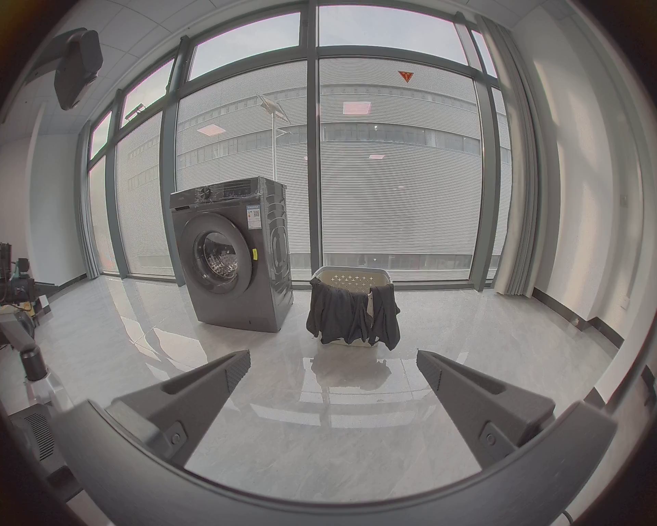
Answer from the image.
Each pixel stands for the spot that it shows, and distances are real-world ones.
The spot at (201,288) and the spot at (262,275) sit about 42.7 cm from each other.
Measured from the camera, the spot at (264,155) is 124.5 cm away.
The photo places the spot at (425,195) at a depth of 126.6 cm.
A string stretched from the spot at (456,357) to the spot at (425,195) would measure 116.5 cm.
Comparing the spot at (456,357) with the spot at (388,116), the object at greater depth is the spot at (388,116).
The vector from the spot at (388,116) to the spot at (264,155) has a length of 101.5 cm.
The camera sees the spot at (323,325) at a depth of 75.2 cm.
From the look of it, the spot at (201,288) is 88.8 cm from the camera.
